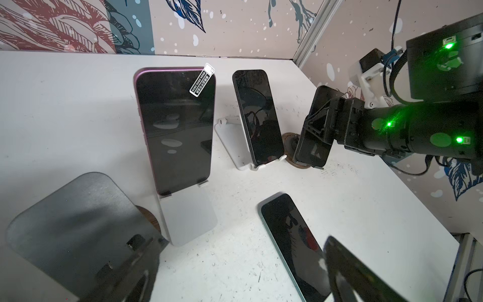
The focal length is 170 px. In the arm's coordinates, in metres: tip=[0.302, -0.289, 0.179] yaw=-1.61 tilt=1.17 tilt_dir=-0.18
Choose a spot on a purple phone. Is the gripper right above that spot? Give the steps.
Purple phone: pixel (176, 114)
Spot straight below the gripper: (197, 273)
Offset right in the picture ≈ -0.055 m
Offset up in the picture ≈ 0.108 m
Picture right, in the arm's axes = (cos(yaw), sin(yaw)) = (cos(-1.61), sin(-1.61)) = (-0.039, -0.999)
Picture up, in the arm's axes = (-sin(yaw), cos(yaw)) = (0.999, -0.039)
Move = offset right * picture right + offset up * picture up = -0.055 * (-0.039, -0.999) + 0.108 * (0.999, -0.039) = (0.110, 0.051) m
Target = tip + move = (0.302, -0.289) + (0.110, 0.051) = (0.412, -0.238) m
Distance to move = sqrt(0.110^2 + 0.051^2) = 0.121 m
Lined up (within 0.02 m)? 0.121 >= 0.02, so no
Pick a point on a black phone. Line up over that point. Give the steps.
Black phone: pixel (250, 81)
Spot straight below the gripper: (197, 273)
Offset right in the picture ≈ 0.034 m
Offset up in the picture ≈ 0.234 m
Picture right, in the arm's axes = (cos(yaw), sin(yaw)) = (cos(-1.61), sin(-1.61)) = (-0.039, -0.999)
Picture up, in the arm's axes = (-sin(yaw), cos(yaw)) = (0.999, -0.039)
Move = offset right * picture right + offset up * picture up = 0.034 * (-0.039, -0.999) + 0.234 * (0.999, -0.039) = (0.232, -0.043) m
Target = tip + move = (0.302, -0.289) + (0.232, -0.043) = (0.534, -0.332) m
Distance to move = sqrt(0.232^2 + (-0.043)^2) = 0.236 m
Lined up already (within 0.02 m)? 0.236 >= 0.02, so no
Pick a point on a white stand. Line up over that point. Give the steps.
White stand: pixel (229, 127)
Spot straight below the gripper: (197, 273)
Offset right in the picture ≈ 0.029 m
Offset up in the picture ≈ 0.243 m
Picture right, in the arm's axes = (cos(yaw), sin(yaw)) = (cos(-1.61), sin(-1.61)) = (-0.039, -0.999)
Picture up, in the arm's axes = (-sin(yaw), cos(yaw)) = (0.999, -0.039)
Move = offset right * picture right + offset up * picture up = 0.029 * (-0.039, -0.999) + 0.243 * (0.999, -0.039) = (0.242, -0.038) m
Target = tip + move = (0.302, -0.289) + (0.242, -0.038) = (0.544, -0.327) m
Distance to move = sqrt(0.242^2 + (-0.038)^2) = 0.245 m
Lined up already (within 0.02 m)? 0.245 >= 0.02, so no
